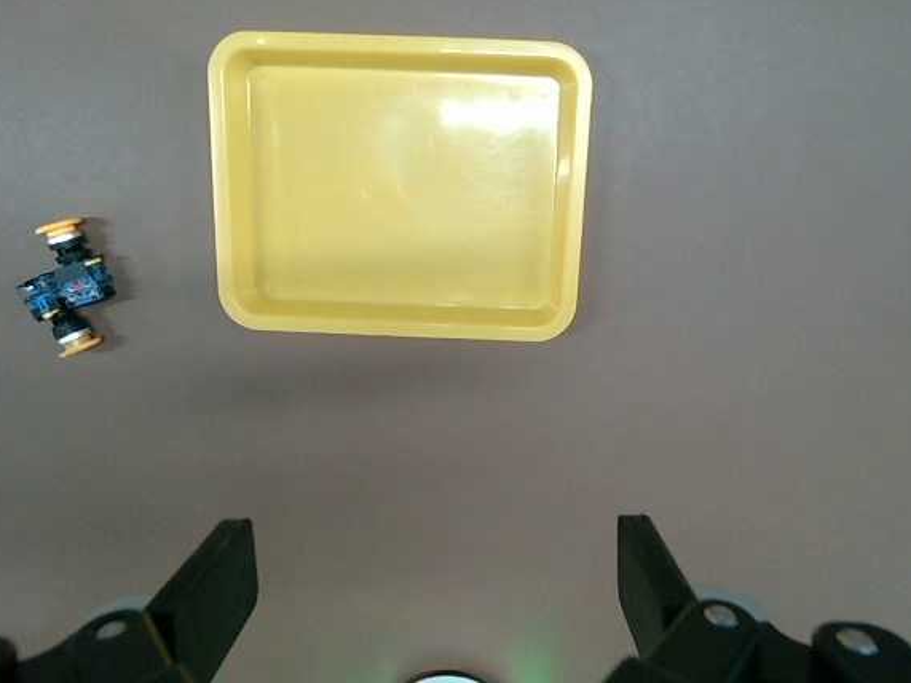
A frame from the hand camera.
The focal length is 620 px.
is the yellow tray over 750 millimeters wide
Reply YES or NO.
NO
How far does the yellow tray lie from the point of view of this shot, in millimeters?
524
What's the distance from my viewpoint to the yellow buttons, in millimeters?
573
